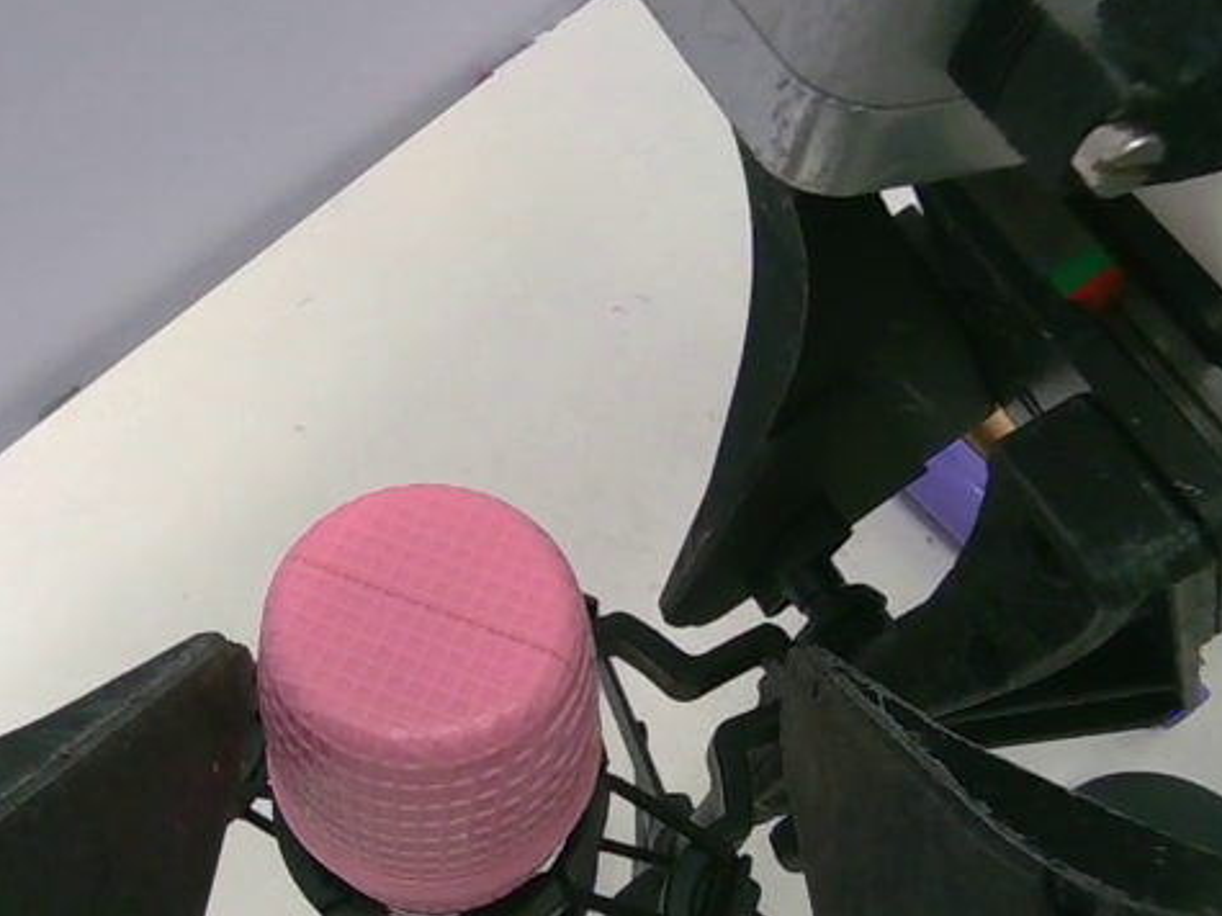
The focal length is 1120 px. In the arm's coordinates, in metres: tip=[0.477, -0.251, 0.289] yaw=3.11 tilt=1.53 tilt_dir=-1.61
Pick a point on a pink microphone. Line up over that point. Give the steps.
Pink microphone: at (428, 680)
Where the gripper would land: (508, 665)
Gap right in the image ≈ -0.010 m
Gap up in the image ≈ -0.017 m
Image right, in the arm's axes = (cos(yaw), sin(yaw)) = (cos(3.11), sin(3.11)) = (-1.000, 0.032)
Image up, in the arm's axes = (-sin(yaw), cos(yaw)) = (-0.032, -1.000)
Move = gap right · image right + gap up · image up = -0.010 · (-1.000, 0.032) + (-0.017) · (-0.032, -1.000) = (0.011, 0.017) m
Target = tip + move = (0.477, -0.251) + (0.011, 0.017) = (0.488, -0.234) m
Length of the move = √(0.011² + 0.017²) = 0.02025 m
Lined up to begin with (within 0.02 m)? 0.02025 ≥ 0.02, so no
